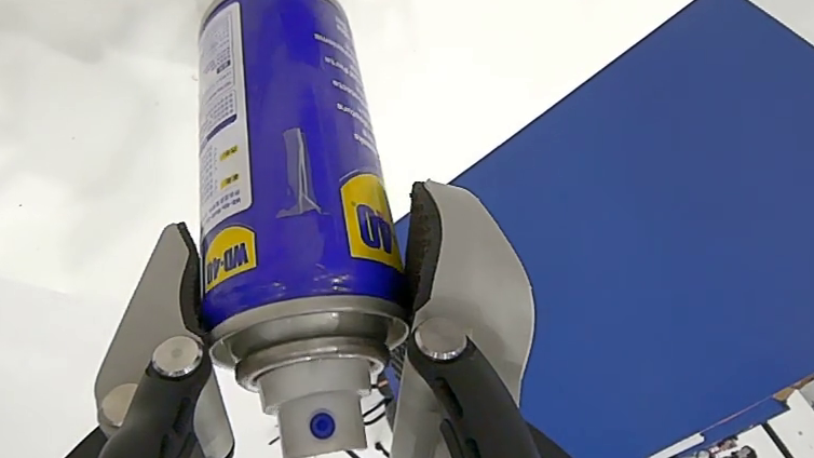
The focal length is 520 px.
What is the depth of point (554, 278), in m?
0.58
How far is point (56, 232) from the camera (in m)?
0.20
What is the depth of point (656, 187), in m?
0.55
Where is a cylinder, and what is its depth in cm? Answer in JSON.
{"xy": [301, 251], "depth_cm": 10.0}
